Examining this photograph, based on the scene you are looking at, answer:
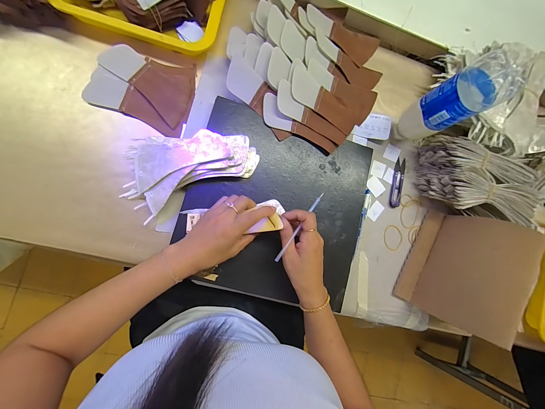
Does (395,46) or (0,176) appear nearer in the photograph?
(0,176)

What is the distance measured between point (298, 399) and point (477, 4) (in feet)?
2.54

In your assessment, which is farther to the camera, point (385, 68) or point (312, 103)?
point (385, 68)

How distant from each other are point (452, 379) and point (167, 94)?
1714 mm

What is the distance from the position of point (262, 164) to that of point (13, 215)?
39.8 centimetres

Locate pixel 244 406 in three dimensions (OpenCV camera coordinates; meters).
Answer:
(-0.025, 0.176, 0.208)

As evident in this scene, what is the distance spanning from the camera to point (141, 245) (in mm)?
397

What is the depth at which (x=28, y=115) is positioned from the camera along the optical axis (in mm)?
381

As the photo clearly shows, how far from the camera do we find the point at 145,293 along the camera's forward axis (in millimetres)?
320

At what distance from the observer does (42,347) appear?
0.27m

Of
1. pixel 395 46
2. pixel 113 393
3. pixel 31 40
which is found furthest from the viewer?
pixel 395 46

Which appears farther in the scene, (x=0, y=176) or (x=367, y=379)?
(x=367, y=379)

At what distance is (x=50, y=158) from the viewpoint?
38.9 centimetres

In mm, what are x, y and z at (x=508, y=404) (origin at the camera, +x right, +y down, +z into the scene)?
(861, 727, 875)

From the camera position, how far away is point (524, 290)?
0.36 metres

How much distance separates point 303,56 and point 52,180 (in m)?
0.47

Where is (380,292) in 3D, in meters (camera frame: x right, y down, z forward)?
(0.205, 0.167, 0.455)

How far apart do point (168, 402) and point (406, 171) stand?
50.5cm

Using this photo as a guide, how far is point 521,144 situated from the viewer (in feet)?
1.35

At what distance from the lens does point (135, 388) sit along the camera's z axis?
19.7cm

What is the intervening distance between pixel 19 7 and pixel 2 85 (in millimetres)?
119

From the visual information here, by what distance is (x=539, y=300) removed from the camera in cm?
48.3

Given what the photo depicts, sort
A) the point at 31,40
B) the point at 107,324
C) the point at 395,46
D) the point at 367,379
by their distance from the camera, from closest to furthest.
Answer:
the point at 107,324, the point at 31,40, the point at 395,46, the point at 367,379
